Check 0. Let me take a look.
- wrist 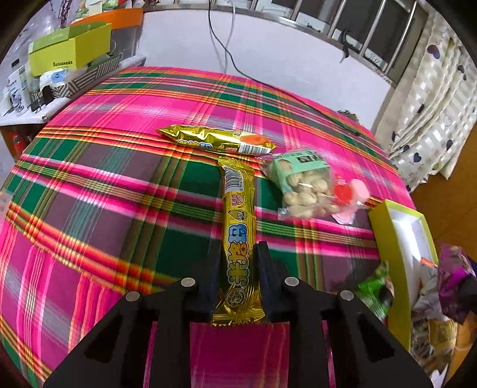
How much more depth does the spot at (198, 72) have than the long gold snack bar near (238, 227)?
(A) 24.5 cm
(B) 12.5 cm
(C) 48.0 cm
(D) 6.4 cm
A
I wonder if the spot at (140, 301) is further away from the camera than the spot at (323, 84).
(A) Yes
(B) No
B
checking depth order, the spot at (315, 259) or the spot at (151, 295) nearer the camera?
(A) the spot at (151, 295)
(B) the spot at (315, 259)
A
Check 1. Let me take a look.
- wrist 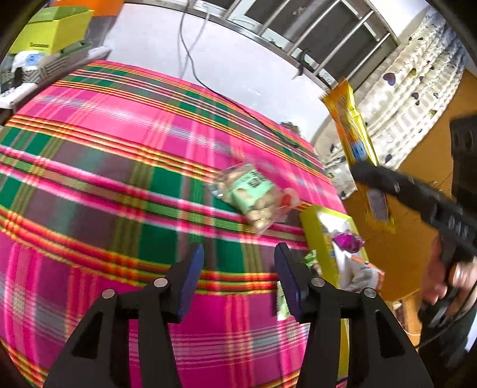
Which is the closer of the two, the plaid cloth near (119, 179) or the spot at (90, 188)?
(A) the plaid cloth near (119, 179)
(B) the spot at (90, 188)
B
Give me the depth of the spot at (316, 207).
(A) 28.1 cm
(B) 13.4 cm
A
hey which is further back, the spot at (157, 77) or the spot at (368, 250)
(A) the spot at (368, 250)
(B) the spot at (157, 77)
A
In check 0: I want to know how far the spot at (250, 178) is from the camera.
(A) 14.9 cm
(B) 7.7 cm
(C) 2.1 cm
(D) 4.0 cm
A
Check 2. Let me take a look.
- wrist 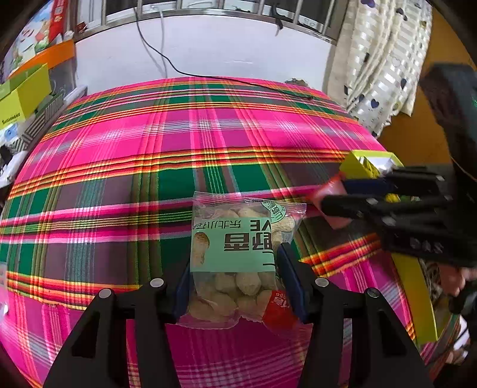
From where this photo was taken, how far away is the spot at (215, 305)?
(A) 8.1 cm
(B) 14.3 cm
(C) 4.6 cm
A
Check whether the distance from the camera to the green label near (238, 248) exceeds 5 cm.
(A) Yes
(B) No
A
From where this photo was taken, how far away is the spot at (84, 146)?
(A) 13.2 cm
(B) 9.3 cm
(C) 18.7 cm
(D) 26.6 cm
C
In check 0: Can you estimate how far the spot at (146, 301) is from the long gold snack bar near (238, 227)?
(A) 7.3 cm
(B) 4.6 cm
A
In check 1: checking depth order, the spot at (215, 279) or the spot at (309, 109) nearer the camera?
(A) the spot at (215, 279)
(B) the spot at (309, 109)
A
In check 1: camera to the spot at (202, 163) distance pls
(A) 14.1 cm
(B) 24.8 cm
B
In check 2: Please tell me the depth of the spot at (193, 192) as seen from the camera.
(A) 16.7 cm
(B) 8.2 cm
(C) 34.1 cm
A
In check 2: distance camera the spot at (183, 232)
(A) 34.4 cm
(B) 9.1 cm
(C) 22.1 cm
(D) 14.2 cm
D
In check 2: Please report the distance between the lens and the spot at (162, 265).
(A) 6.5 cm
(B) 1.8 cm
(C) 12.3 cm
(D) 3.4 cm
C
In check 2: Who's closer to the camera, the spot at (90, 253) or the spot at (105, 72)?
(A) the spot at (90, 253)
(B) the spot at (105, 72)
A
